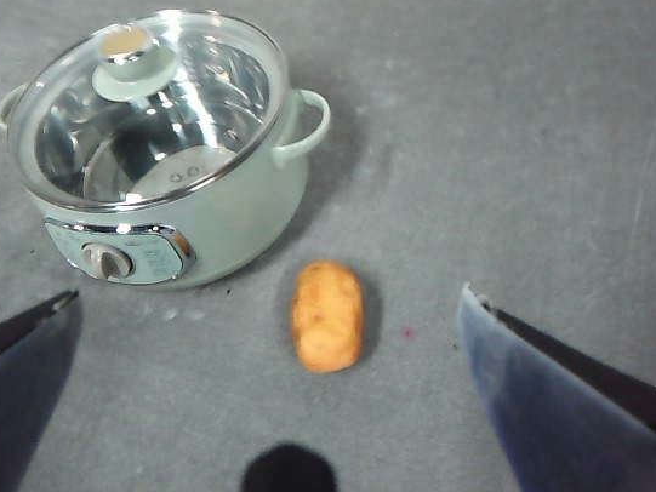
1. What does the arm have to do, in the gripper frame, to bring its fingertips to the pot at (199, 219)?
left 6.1 centimetres, down 8.9 centimetres, forward 25.7 centimetres
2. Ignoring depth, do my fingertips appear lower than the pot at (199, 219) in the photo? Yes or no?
yes
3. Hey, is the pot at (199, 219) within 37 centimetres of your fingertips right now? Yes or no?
yes
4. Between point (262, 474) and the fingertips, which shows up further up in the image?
the fingertips
